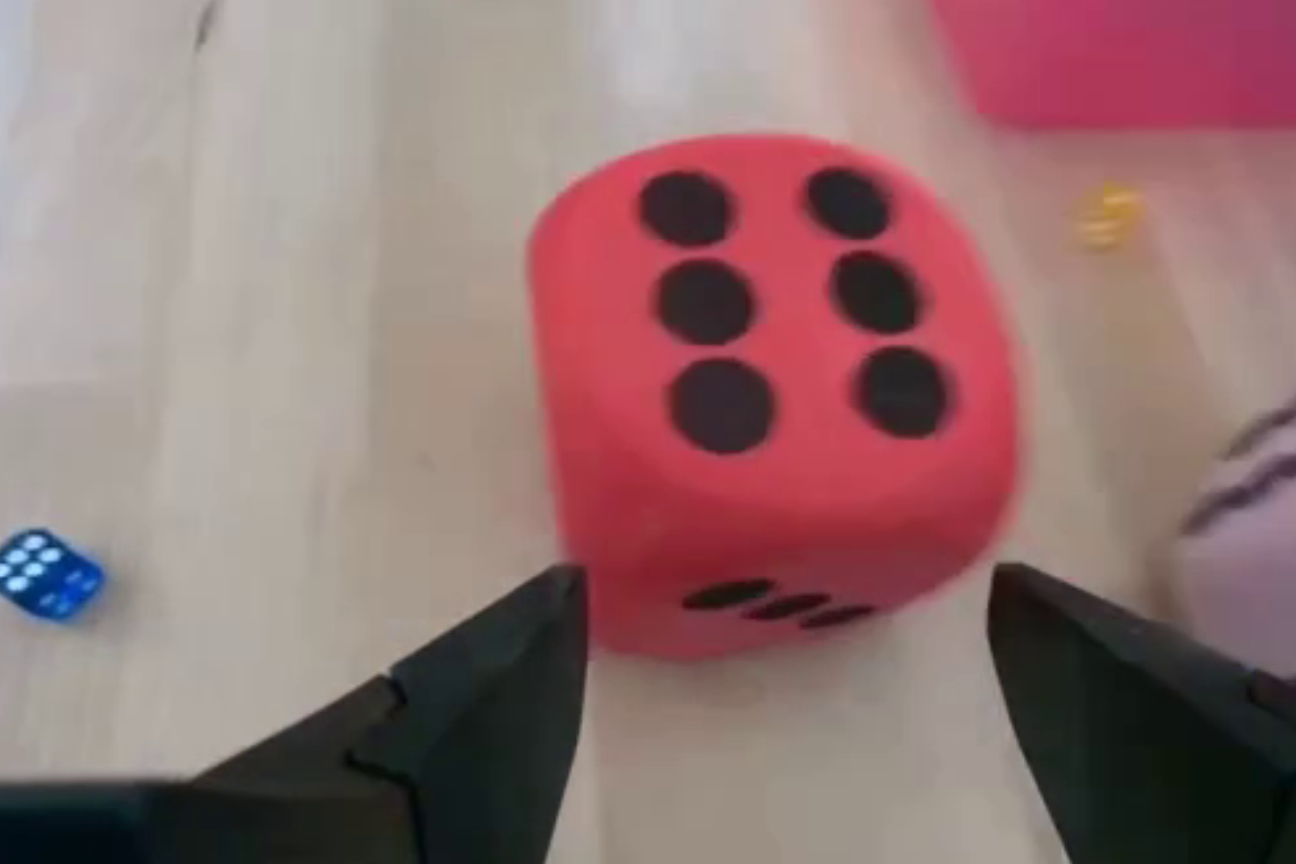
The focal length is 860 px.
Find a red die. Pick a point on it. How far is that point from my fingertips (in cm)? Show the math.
Where the fingertips would meet: at (804, 600), depth ≈ 10.9 cm
Red die: at (775, 385), depth ≈ 13.5 cm
Ahead = object depth - fingertip depth = 13.5 - 10.9 = 2.6 cm
Right of the fingertips ≈ -0.2 cm
Down from the fingertips ≈ -2.9 cm
Straight-line distance = √(ahead² + right² + down²) = √(2.6² + (-0.2)² + (-2.9)²) = 3.9 cm
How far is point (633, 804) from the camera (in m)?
0.18
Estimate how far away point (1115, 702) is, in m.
0.08
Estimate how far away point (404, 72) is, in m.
0.26
